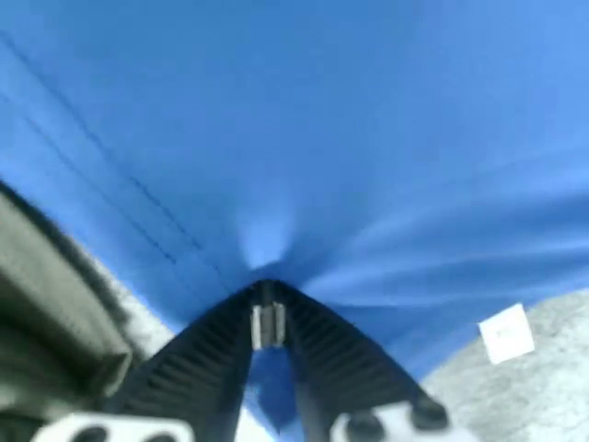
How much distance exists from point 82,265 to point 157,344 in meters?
0.04

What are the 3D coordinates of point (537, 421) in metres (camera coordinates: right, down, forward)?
(0.118, 0.096, 0.200)

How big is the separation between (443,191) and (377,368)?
0.173ft

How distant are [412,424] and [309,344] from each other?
3.1 centimetres

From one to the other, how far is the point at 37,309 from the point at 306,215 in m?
0.07

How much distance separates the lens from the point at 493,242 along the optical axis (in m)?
0.12

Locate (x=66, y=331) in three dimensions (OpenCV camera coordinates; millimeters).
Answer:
(-60, 29, 111)

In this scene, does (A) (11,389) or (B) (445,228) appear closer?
(A) (11,389)

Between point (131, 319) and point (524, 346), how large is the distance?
0.472 ft

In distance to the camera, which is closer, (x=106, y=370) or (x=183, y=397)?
(x=183, y=397)

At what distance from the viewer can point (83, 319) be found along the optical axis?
0.11 meters

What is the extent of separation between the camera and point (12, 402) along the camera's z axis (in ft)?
0.31

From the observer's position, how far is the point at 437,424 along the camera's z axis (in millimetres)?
70

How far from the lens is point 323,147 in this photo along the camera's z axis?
0.339ft

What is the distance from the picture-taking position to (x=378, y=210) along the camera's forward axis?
114 mm

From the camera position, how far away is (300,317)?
0.349 feet

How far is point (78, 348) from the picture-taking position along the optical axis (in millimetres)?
113

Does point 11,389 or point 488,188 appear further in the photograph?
point 488,188

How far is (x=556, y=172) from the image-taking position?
11.4 cm

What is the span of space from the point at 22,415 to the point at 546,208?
0.15 meters

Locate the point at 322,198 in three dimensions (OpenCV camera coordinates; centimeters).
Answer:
(0.8, -0.6, 11.0)
